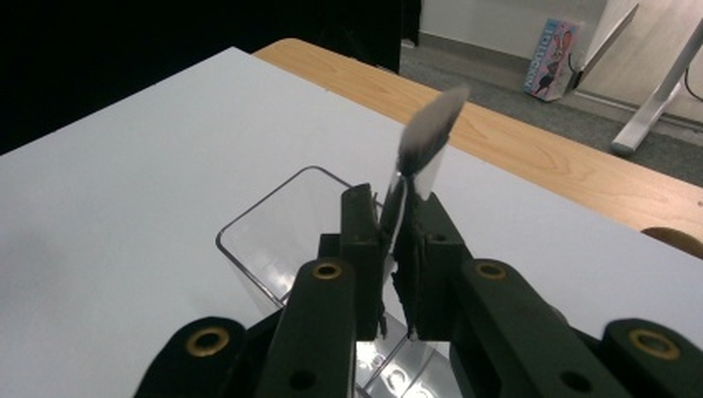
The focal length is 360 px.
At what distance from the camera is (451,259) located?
7.7cm

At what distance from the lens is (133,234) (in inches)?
11.62

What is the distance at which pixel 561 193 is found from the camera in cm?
31.0

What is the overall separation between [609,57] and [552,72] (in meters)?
0.45

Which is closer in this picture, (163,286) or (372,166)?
(163,286)

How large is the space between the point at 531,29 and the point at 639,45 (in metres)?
0.63

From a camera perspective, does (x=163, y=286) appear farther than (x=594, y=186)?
No

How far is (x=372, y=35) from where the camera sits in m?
1.38

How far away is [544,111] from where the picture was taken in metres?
1.45

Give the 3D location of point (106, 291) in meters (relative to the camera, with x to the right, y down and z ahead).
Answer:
(-0.178, 0.068, 0.261)

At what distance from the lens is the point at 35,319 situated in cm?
25.0

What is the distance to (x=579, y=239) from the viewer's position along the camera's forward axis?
0.838 feet

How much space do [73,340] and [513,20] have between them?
1.70 metres

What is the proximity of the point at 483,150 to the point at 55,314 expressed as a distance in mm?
377

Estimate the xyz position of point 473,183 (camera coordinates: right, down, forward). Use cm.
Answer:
(10.2, -1.3, 30.0)

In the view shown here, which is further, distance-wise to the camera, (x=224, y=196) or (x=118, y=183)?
(x=118, y=183)

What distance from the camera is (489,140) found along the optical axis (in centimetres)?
36.5
